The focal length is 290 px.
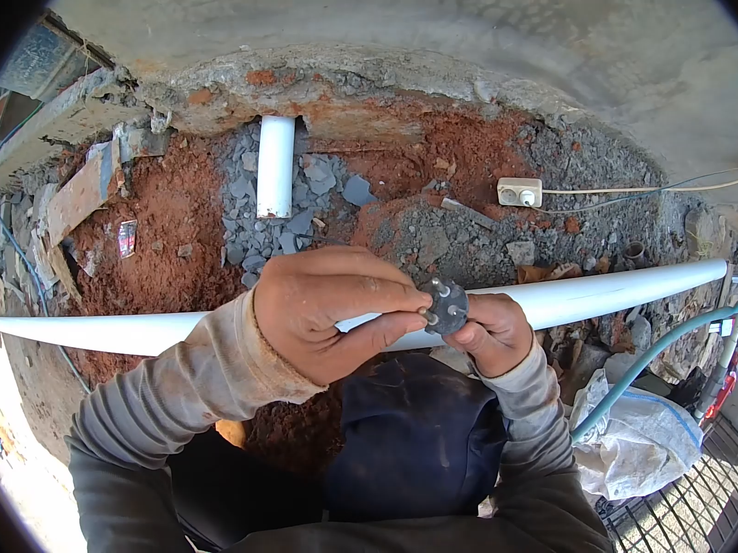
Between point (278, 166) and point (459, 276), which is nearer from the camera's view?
point (459, 276)

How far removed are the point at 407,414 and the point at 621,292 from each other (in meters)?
0.582

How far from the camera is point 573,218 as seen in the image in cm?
52.3

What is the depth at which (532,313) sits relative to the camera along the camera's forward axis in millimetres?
528

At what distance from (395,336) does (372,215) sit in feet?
1.662

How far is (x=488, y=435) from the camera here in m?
0.211

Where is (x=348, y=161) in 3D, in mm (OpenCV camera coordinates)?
(-66, -349, 811)

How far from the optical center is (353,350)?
0.491 ft

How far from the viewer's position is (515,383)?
0.731 ft

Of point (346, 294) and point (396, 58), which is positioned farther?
point (396, 58)

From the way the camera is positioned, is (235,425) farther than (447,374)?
Yes

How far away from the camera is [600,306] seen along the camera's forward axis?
0.473 meters

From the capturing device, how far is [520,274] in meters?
0.523

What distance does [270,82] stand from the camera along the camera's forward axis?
1.339 feet

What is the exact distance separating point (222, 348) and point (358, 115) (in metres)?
0.589

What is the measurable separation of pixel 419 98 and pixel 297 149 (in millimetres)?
376

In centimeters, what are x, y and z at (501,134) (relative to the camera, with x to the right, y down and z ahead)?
(31.9, -35.1, 57.4)

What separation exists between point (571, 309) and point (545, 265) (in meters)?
0.118

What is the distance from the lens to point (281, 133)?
1.979 feet

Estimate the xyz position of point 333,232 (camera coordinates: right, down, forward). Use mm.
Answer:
(-96, -117, 749)

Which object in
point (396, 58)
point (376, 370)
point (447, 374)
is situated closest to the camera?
point (447, 374)

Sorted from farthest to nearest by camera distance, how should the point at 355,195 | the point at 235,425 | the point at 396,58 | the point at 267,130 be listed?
the point at 355,195 > the point at 267,130 > the point at 235,425 > the point at 396,58

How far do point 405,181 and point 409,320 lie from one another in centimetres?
74.1
